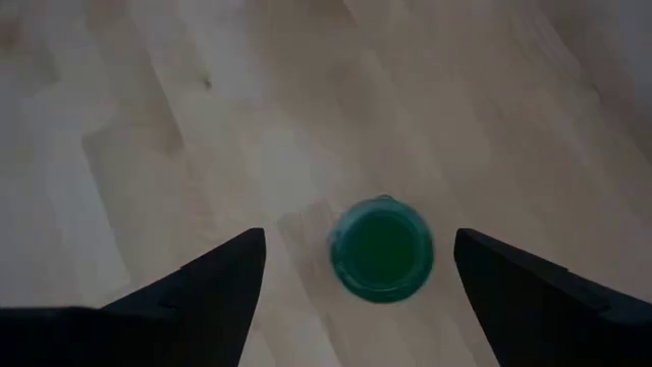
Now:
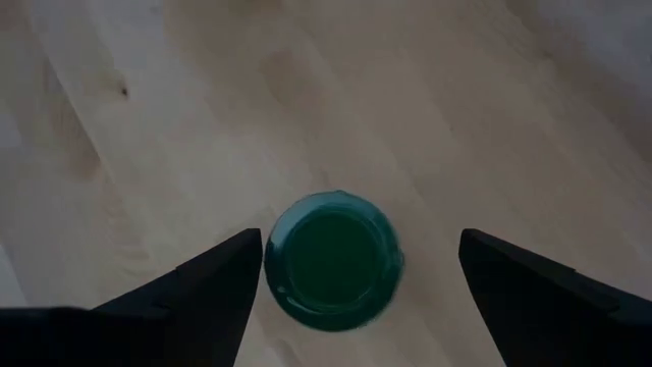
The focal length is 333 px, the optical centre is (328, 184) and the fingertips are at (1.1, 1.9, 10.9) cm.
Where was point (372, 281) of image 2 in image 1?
[410, 269]
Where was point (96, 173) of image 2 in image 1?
[180, 152]
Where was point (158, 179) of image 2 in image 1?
[230, 164]
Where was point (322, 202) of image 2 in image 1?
[375, 206]
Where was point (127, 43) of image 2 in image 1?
[213, 41]
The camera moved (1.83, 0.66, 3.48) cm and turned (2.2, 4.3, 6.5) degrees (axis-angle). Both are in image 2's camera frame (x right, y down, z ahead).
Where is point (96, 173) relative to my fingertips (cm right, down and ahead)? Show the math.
Match in image 1: (180, 152)
Lens distortion: small
Corrected for the turn = (180, 152) rotated by (-2.2, -4.3, -6.5) degrees = (147, 183)
Parallax in x = 147 - 96 = 51 px
Pixels from centre = 147 - 328 = -181 px
Depth = (focal length * move right - pixels from centre * move ahead) / parallax = (333 * 1.83 - (-181) * 3.48) / 51 = (609.39 - (-629.88)) / 51 = 1239.27 / 51 = 24.3 cm
Right of the camera ~ -17.2 cm
Down from the camera ~ -0.8 cm
Offset = (right, down, depth) - fingertips = (-17.2, -0.8, 24.3) - (1.1, 1.9, 10.9) = (-18.3, -2.7, 13.4) cm
Is that point where the fingertips would close? no
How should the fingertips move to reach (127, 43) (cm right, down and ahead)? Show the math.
Match in image 1: (213, 41)
Lens distortion: small
Corrected for the turn = (213, 41) rotated by (-2.2, -4.3, -6.5) degrees = (171, 67)
Parallax in x = 171 - 127 = 44 px
Pixels from centre = 171 - 328 = -157 px
Depth = (focal length * move right - pixels from centre * move ahead) / parallax = (333 * 1.83 - (-157) * 3.48) / 44 = (609.39 - (-546.36)) / 44 = 1155.75 / 44 = 26.3 cm
Right of the camera ~ -16.1 cm
Down from the camera ~ -11.4 cm
Offset = (right, down, depth) - fingertips = (-16.1, -11.4, 26.3) - (1.1, 1.9, 10.9) = (-17.2, -13.3, 15.4) cm
Is that point where the fingertips would close? no
